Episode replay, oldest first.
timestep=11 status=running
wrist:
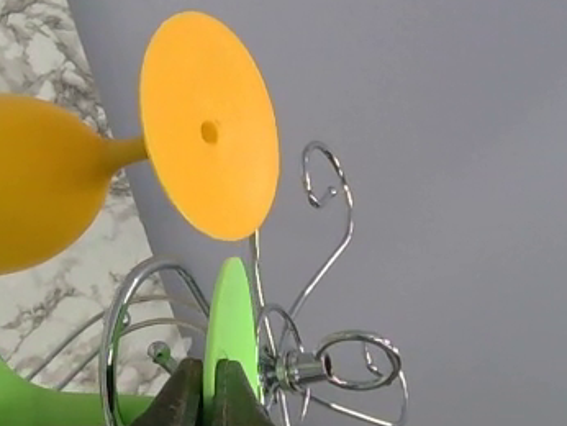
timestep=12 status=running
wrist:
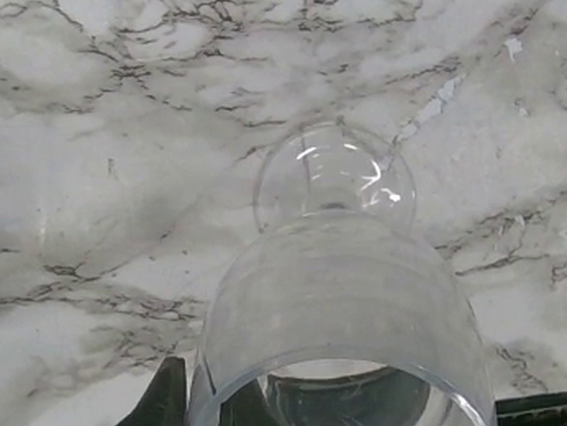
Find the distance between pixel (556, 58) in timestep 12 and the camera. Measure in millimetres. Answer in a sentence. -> The camera is 285 millimetres from pixel (556, 58) in timestep 12.
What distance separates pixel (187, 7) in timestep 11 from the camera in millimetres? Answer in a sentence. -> The camera is 717 millimetres from pixel (187, 7) in timestep 11.
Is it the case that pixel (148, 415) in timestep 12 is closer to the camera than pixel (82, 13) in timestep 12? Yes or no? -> Yes.
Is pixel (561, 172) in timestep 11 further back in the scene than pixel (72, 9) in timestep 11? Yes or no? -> No.
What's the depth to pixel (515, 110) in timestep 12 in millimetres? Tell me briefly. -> Estimated at 290 millimetres.
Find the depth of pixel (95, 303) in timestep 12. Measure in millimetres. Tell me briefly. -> Depth: 289 millimetres.
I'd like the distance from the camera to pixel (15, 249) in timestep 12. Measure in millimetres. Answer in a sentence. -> It's roughly 277 millimetres from the lens.
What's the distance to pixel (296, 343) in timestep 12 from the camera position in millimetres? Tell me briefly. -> 121 millimetres from the camera.
